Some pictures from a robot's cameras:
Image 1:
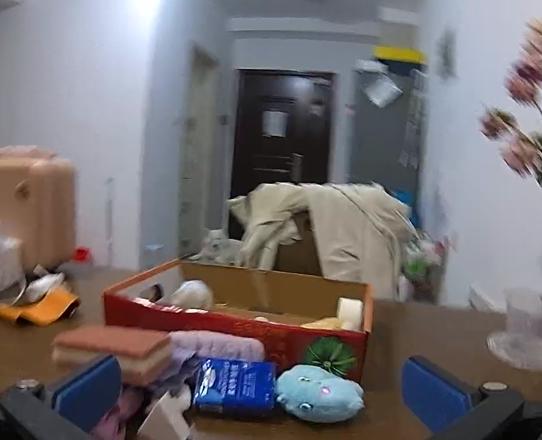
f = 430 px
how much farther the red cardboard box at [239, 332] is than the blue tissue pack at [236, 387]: 0.08m
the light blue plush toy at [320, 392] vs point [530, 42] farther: point [530, 42]
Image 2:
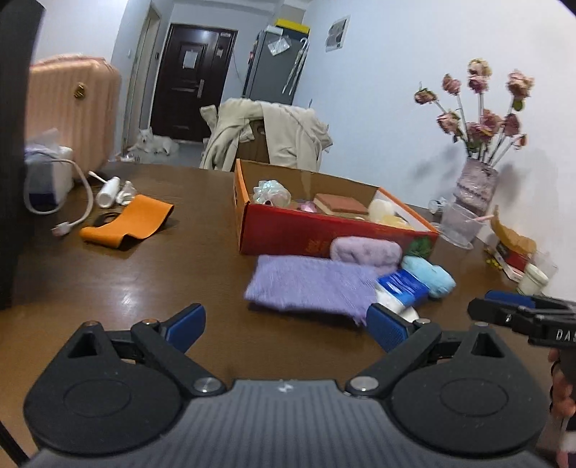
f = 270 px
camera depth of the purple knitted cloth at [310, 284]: 0.27m
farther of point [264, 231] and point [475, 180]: point [475, 180]
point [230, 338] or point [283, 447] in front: point [283, 447]
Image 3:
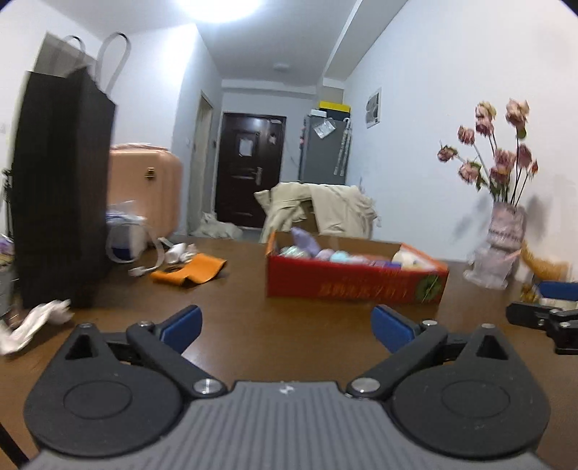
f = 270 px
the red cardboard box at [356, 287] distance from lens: 0.43m
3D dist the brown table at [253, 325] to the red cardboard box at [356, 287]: 0.19m
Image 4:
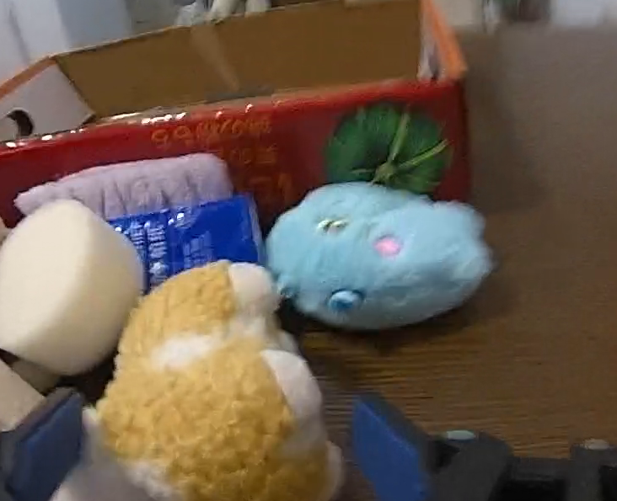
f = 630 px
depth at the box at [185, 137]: 0.29m
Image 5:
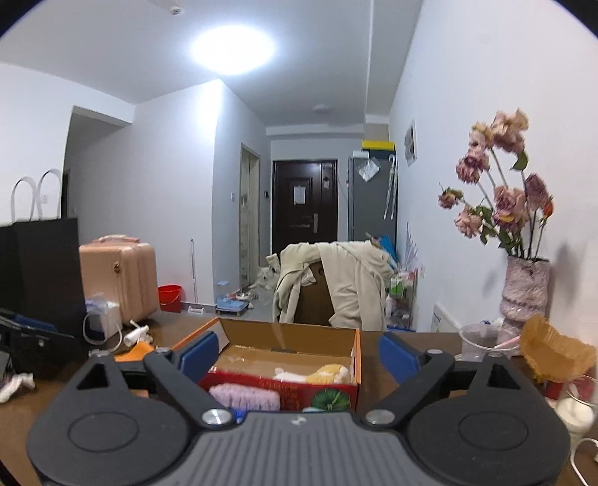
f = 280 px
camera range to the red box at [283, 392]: 0.38m
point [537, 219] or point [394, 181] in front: point [537, 219]
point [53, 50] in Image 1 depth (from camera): 3.01m
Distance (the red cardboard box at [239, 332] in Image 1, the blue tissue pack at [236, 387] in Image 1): 0.09m
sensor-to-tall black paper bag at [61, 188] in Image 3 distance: 0.24m
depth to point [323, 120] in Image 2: 2.06m
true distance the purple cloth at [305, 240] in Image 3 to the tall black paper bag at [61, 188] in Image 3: 0.46m
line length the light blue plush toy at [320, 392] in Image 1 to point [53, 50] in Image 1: 3.57m
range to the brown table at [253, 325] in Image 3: 0.34m
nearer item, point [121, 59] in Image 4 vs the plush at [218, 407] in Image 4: the plush at [218, 407] in Image 4
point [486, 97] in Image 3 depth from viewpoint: 0.80m
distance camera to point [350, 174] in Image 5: 3.00m
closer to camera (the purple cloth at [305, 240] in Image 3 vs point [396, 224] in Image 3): the purple cloth at [305, 240] in Image 3
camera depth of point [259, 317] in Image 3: 0.36m
